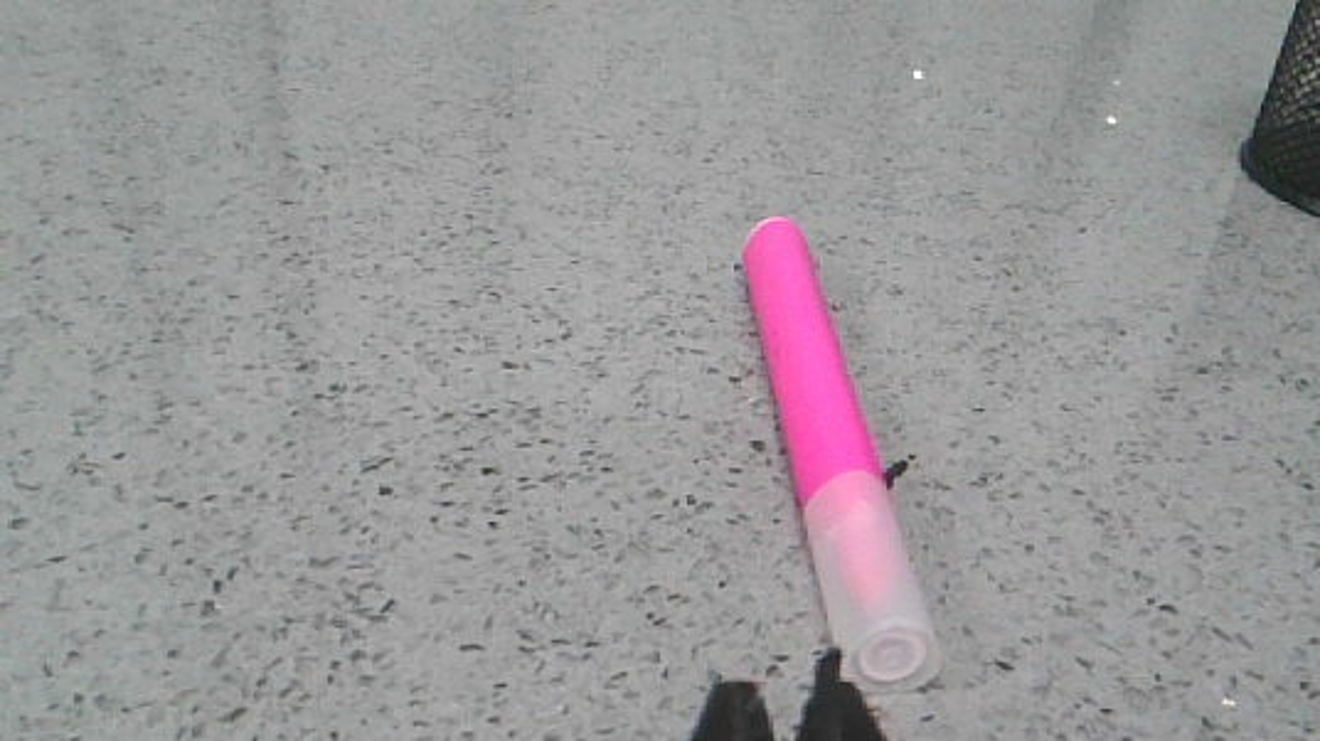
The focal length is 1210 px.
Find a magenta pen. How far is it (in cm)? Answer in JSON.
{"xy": [877, 619], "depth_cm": 18.5}
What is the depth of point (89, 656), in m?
0.17
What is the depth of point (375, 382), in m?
0.23
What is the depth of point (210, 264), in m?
0.26
